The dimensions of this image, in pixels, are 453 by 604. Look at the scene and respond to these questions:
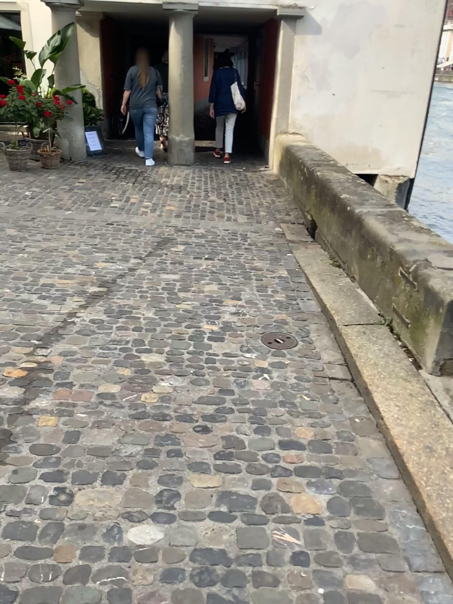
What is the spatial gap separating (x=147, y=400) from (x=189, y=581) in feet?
3.38

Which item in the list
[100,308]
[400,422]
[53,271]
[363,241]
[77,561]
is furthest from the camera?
[53,271]

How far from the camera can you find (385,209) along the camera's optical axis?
165 inches

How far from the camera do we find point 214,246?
16.1 feet

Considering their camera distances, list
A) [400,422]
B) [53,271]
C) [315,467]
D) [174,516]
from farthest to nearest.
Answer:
[53,271]
[400,422]
[315,467]
[174,516]

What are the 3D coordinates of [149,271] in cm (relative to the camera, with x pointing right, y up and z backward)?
(-61, 25, -419)

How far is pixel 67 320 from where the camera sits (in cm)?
329

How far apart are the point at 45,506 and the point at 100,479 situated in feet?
0.74

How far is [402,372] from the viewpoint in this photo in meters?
2.80

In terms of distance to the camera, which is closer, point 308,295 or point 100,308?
point 100,308

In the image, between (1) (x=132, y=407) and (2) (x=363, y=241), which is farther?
(2) (x=363, y=241)

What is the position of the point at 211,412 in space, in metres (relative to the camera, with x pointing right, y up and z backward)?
(-0.07, -0.53, -2.52)

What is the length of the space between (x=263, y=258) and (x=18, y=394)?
268 cm

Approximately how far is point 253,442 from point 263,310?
1.44 metres

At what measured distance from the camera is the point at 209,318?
3480 millimetres

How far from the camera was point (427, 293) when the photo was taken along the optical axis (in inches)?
109

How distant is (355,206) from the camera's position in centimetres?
412

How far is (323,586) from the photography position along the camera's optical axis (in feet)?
5.49

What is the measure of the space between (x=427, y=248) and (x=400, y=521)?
190 cm

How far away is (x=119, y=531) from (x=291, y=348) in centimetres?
164

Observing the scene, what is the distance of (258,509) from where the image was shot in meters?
1.96

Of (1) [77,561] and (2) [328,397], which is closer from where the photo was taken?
(1) [77,561]

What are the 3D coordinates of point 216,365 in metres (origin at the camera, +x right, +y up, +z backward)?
(-0.05, -0.35, -2.93)
